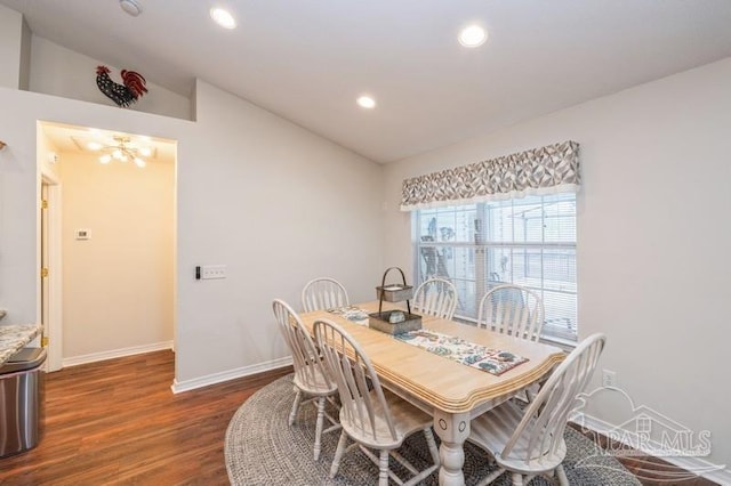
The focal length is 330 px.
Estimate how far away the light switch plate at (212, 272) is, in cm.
316.8
